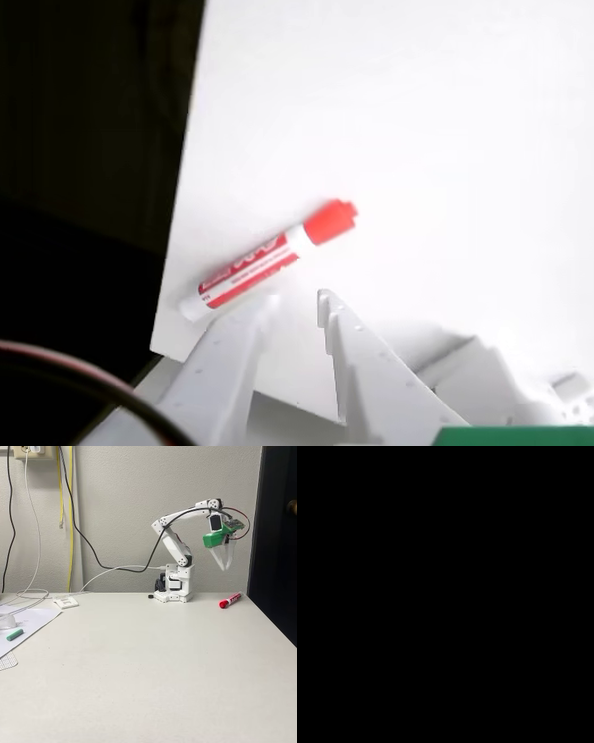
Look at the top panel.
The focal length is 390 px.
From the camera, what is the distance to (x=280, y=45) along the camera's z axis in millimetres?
222

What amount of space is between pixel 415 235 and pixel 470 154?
0.174 ft

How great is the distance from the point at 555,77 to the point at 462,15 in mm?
57

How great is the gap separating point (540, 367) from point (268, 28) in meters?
0.253

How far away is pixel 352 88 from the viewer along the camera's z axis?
222 mm

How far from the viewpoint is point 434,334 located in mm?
243

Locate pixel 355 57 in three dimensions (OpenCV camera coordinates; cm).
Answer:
(3.1, -8.9, 21.8)

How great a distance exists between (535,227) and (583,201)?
0.027 m

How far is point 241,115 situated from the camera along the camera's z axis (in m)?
0.234

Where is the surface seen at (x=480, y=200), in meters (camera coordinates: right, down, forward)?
(0.103, -0.013, 0.223)

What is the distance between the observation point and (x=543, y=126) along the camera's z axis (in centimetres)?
21.1

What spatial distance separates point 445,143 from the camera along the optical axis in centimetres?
22.0

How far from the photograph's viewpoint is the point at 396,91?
219 millimetres

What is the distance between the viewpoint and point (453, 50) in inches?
8.28

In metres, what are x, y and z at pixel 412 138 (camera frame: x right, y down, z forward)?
(0.064, -0.047, 0.222)

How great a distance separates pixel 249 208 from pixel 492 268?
0.148 metres

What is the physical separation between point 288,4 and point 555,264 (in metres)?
0.205

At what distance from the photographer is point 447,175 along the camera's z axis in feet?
0.733
